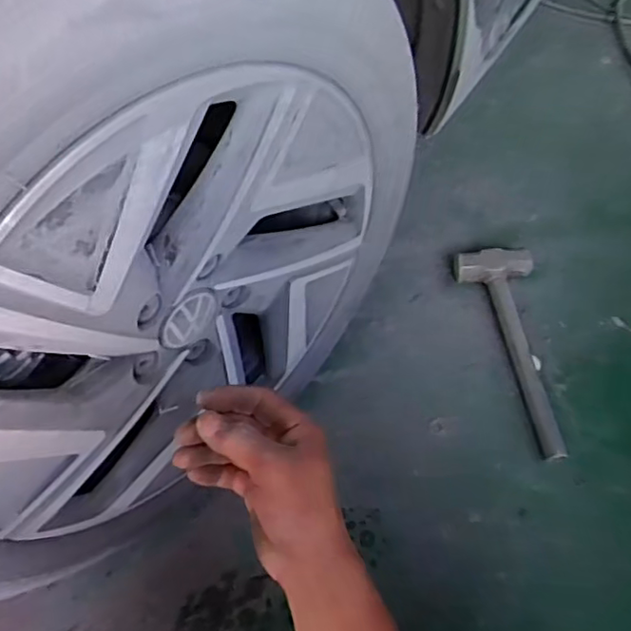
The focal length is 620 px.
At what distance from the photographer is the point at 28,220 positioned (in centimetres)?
34.8

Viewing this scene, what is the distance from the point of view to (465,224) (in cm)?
105.1

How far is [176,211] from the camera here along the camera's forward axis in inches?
18.87

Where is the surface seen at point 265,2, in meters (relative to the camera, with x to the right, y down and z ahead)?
(-0.031, -0.194, 0.382)

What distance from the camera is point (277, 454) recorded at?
39.1 centimetres

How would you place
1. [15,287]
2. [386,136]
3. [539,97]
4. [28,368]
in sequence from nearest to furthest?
[15,287], [28,368], [386,136], [539,97]

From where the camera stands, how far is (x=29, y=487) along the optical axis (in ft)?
1.642

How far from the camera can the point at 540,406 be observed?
80.7 cm

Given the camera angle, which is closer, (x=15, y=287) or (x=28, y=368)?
(x=15, y=287)

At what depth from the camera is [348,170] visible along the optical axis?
590 millimetres

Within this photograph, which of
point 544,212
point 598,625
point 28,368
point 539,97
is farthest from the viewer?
point 539,97

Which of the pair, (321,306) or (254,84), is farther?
(321,306)

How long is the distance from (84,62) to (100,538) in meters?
0.467

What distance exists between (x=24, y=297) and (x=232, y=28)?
8.15 inches

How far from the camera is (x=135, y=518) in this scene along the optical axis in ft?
2.125

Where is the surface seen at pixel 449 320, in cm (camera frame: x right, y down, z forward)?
(19.8, 0.8, 91.2)

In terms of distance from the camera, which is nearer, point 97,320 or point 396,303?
point 97,320

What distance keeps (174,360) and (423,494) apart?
385 millimetres

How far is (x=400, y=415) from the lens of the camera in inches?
33.88

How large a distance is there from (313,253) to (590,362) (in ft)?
1.522

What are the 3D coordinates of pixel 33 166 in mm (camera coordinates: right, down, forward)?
(-149, -79, 327)

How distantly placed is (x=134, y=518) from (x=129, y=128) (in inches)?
17.15

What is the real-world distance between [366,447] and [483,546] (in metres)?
0.193
